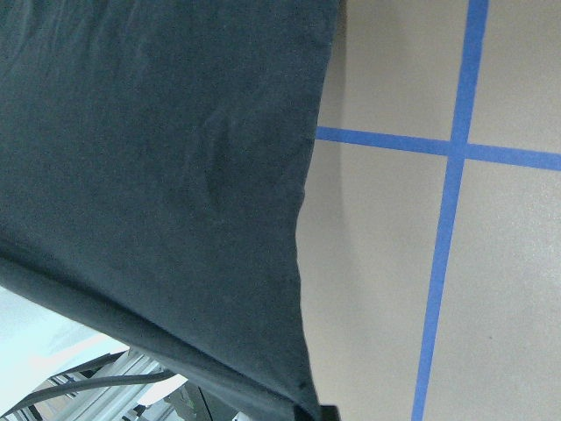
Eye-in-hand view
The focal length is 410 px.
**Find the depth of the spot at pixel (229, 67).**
Around 24.2 cm

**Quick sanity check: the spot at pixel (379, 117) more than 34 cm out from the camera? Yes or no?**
No

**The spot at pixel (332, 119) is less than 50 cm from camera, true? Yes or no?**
Yes

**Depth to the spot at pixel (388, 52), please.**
Around 23.8 cm

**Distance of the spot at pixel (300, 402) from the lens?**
Around 15.1 cm

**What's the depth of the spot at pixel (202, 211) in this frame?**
Around 24.2 cm

